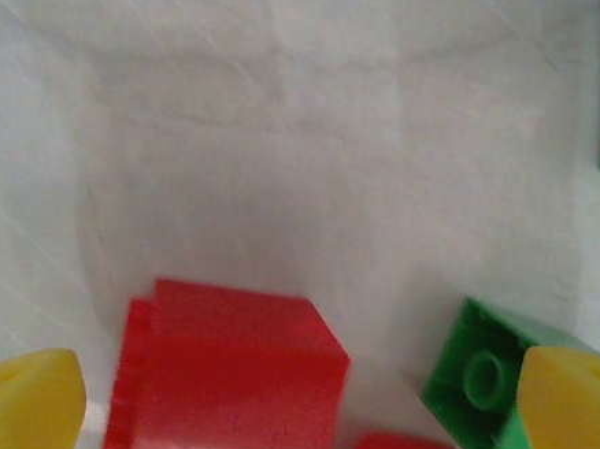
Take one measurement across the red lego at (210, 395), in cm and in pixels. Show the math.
Actual span: about 4.4 cm
Edges: (115, 382), (336, 413)
Apparent span = sqrt((336 - 115)^2 + (413 - 382)^2) = 223 px
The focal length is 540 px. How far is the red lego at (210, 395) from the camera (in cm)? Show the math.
Distance = focal length * actual span / apparent span = 540 * 4.4 / 223 = 10.7 cm
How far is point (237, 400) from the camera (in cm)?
10.0
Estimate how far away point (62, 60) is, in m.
0.113
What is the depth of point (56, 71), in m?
0.113
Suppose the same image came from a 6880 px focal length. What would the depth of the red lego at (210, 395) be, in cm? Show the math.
Distance = focal length * actual span / apparent span = 6880 * 4.4 / 223 = 135.7 cm
